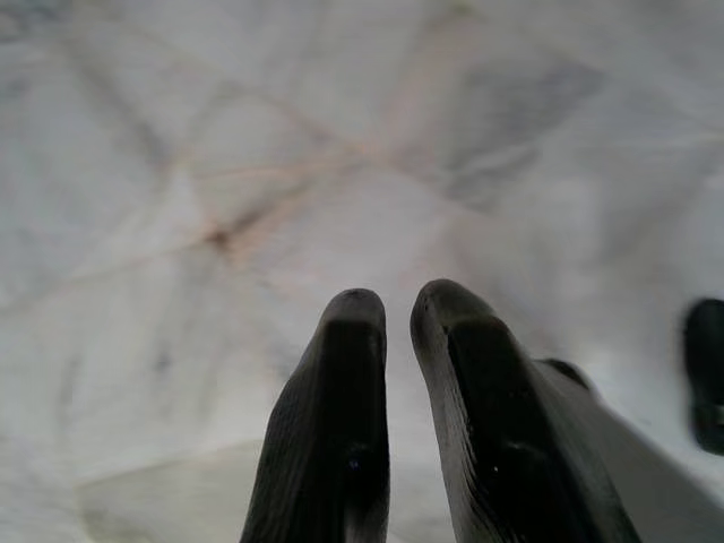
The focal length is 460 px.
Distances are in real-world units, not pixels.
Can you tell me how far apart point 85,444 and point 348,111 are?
72.3 centimetres

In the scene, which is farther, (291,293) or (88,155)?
(88,155)

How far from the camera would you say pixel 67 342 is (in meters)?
0.80

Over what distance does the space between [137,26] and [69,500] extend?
837 millimetres

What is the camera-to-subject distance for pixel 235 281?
728mm

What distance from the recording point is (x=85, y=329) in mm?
790

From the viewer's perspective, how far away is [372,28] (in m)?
0.75

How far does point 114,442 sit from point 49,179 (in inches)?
18.86

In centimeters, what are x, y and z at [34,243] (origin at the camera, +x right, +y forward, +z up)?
(-59.3, 81.2, 5.4)

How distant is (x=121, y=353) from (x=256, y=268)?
28.7 cm

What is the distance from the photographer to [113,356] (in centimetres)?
77.9

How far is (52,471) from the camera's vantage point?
2.629 feet

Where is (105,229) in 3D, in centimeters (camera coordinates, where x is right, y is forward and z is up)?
(-45.4, 79.2, 7.8)

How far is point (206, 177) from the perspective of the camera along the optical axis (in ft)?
2.51

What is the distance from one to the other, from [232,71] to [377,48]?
9.71 inches

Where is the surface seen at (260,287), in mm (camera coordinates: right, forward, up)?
(-165, 714, -22)

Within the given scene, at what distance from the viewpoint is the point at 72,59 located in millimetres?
814

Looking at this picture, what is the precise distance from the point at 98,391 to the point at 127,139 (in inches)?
17.27

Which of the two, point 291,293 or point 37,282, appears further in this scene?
point 37,282

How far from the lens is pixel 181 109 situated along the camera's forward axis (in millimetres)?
780
